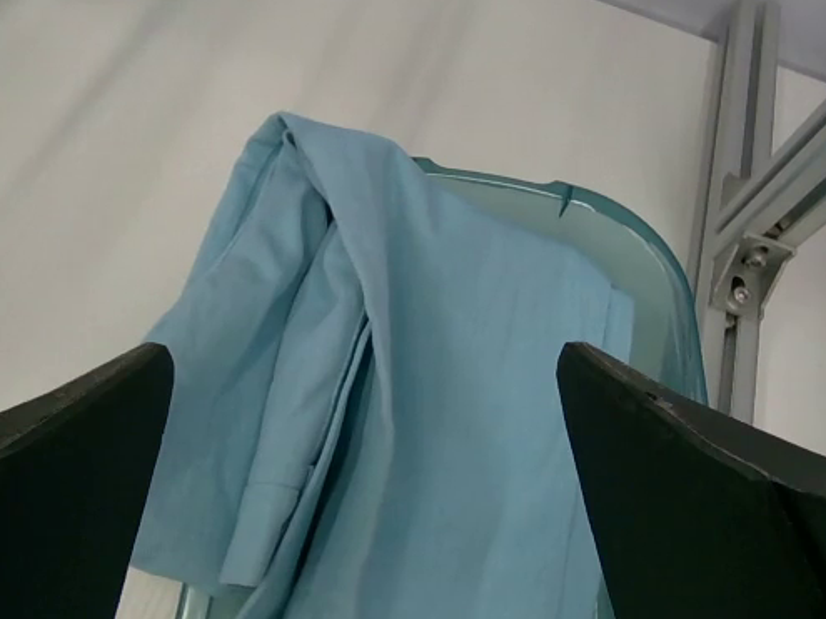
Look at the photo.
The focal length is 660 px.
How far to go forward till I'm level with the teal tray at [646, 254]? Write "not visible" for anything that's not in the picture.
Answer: Approximately 18.7 cm.
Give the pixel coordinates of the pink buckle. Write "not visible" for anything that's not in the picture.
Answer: not visible
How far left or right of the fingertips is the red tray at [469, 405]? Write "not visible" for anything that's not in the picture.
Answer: not visible
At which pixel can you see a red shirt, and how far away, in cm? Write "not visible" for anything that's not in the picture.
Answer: not visible
